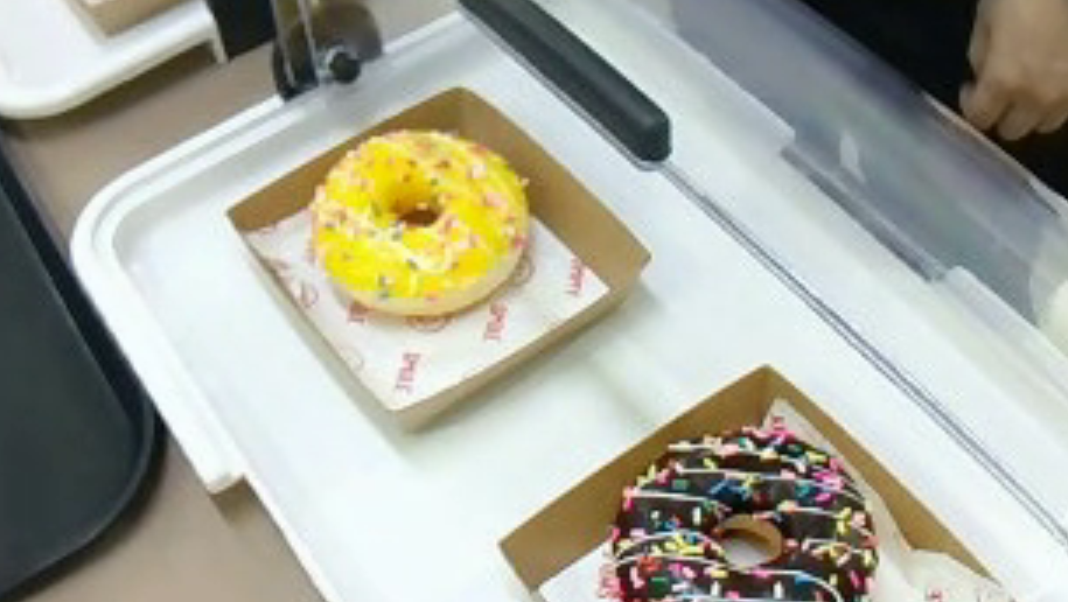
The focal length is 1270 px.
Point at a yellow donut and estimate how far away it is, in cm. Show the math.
Position in the image: (425, 211)
Edge pixels: (313, 222), (526, 222)
Apparent span = 526 - 313 = 213 px
Real span ~ 9.2 cm
Distance = focal length * real span / apparent span = 1270 * 9.2 / 213 = 54.9 cm
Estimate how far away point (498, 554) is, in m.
0.441
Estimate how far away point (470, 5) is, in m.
0.379
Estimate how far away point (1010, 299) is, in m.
0.343
